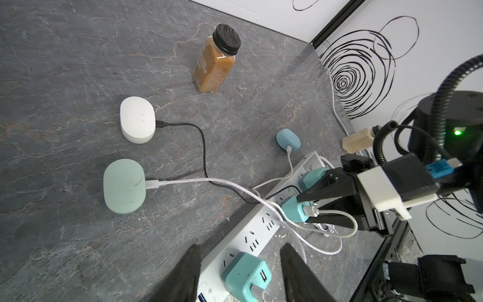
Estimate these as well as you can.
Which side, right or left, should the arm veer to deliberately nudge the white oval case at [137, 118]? left
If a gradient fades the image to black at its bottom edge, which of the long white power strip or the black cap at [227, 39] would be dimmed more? the long white power strip
